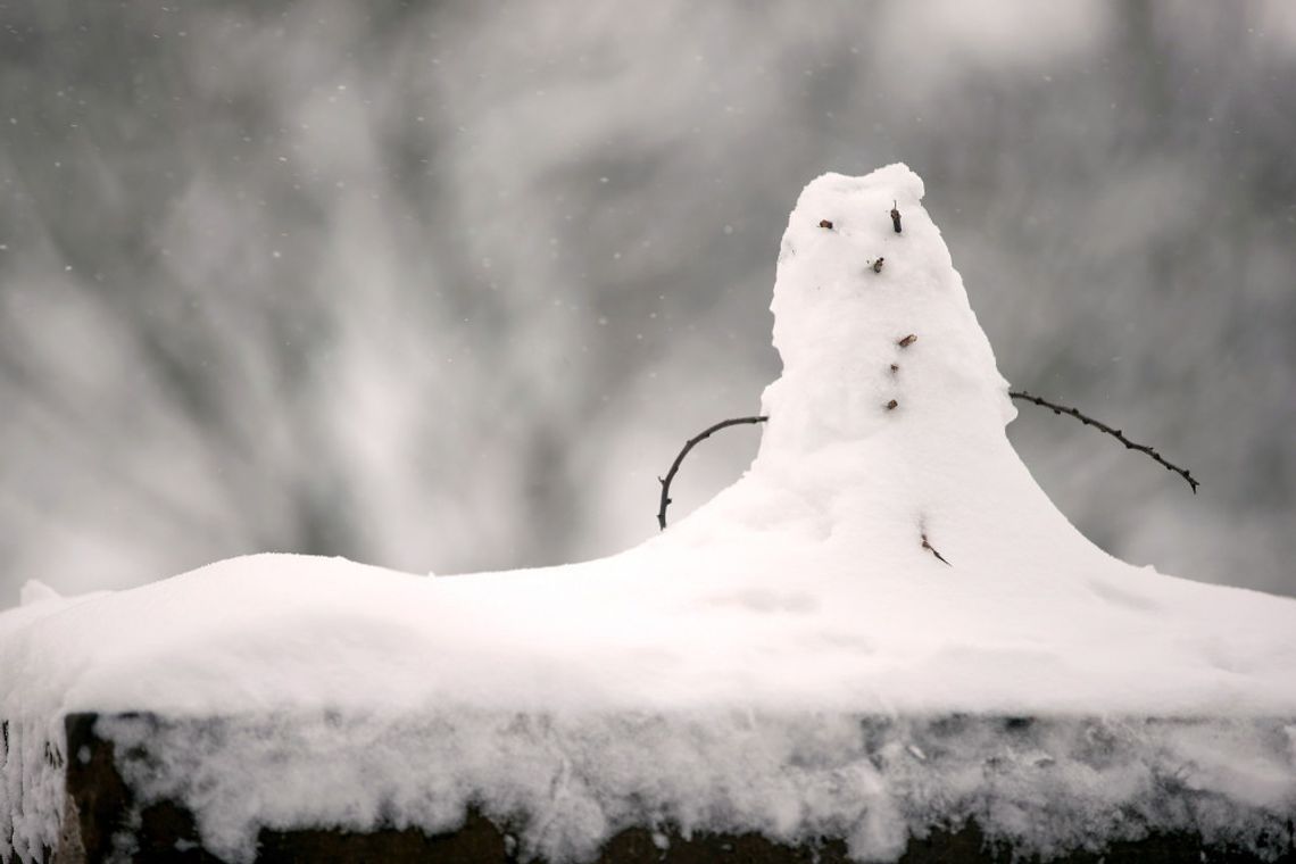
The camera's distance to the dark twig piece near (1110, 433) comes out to 85 cm.
